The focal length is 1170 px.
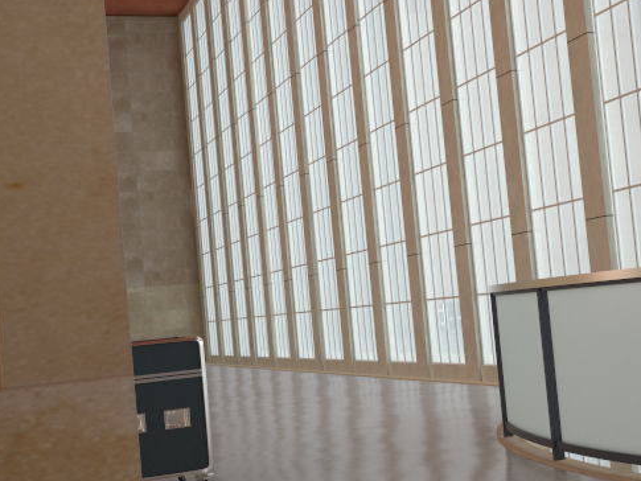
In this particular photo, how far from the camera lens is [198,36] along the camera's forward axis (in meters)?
56.9

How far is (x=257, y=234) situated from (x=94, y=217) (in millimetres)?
42964

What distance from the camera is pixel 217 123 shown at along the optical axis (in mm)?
53547

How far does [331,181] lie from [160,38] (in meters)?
25.7

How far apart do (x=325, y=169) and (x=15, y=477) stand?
111 ft

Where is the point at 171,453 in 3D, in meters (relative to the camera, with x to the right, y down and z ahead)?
(-1.42, 2.05, 11.53)

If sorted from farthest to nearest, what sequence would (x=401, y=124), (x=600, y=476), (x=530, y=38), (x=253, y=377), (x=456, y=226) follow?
(x=253, y=377) > (x=401, y=124) > (x=456, y=226) > (x=530, y=38) > (x=600, y=476)

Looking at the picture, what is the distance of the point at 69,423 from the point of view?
5.30m

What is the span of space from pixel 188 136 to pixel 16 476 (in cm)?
5571

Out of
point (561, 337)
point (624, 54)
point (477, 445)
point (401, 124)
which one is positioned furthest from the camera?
point (401, 124)

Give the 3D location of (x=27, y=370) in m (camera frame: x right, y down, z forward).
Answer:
(-1.26, 0.56, 5.27)

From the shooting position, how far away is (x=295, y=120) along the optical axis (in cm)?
4134

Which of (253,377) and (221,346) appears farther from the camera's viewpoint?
(221,346)

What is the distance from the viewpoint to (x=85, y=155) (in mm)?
5414

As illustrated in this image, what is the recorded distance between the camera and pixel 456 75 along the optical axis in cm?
2803

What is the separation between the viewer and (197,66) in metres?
56.9

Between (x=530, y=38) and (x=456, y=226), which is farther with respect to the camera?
(x=456, y=226)

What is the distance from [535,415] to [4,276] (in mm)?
7457

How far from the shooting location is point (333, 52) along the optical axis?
37055mm

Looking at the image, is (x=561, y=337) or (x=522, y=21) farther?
(x=522, y=21)

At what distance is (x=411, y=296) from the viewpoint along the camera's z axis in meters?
31.6

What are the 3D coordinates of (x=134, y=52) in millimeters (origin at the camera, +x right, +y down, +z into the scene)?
(-9258, -9464, 60186)

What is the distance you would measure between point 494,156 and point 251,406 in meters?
8.21
